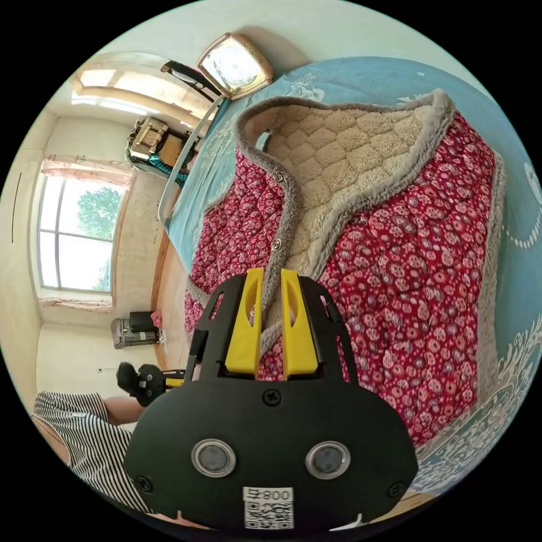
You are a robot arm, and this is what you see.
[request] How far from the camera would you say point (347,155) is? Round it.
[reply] about 17 centimeters
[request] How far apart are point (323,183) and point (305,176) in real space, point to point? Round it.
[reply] about 4 centimeters
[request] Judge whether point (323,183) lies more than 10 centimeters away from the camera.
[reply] yes
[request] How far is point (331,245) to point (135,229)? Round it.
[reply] about 289 centimeters
